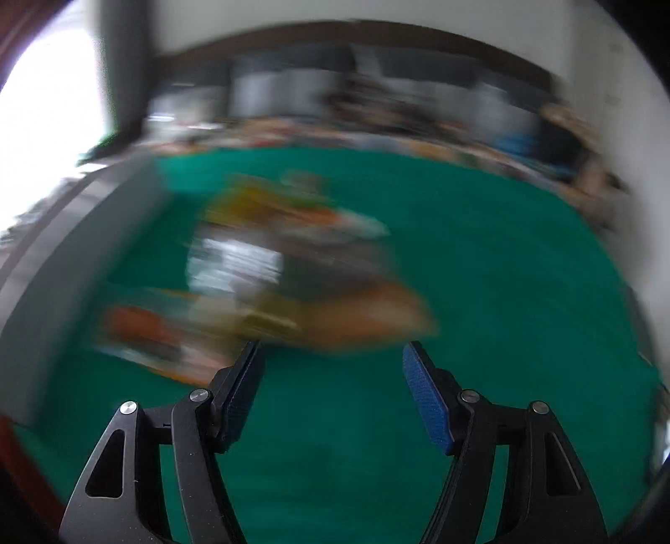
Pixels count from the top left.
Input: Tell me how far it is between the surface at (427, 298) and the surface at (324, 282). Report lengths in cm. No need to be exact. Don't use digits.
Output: ten centimetres
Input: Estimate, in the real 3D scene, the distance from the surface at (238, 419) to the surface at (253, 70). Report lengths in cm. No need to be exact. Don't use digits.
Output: one hundred forty-nine centimetres
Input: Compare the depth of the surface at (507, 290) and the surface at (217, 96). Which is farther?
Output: the surface at (217, 96)
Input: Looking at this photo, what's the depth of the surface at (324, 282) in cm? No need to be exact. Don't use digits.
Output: twenty-three centimetres
